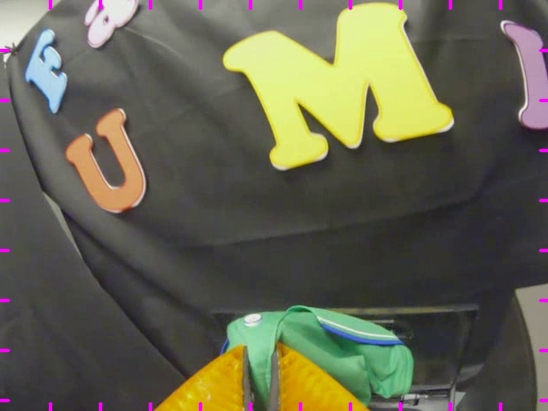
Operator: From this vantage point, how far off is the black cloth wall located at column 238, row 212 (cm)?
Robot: 63.5 centimetres
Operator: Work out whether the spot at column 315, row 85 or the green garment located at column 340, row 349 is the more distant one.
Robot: the spot at column 315, row 85
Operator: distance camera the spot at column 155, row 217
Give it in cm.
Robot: 70.7 centimetres
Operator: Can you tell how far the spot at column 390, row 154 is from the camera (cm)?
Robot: 49.3 centimetres
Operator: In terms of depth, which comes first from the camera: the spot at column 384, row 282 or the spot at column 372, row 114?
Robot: the spot at column 372, row 114
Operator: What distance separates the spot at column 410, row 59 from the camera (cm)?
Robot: 39.4 centimetres
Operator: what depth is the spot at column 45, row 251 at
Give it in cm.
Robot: 72.2 centimetres
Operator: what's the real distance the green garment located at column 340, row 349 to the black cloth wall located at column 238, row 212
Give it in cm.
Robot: 52.1 centimetres
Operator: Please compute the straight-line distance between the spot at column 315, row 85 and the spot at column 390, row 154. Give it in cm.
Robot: 19.9 centimetres
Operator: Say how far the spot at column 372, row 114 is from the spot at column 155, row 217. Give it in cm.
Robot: 58.8 centimetres
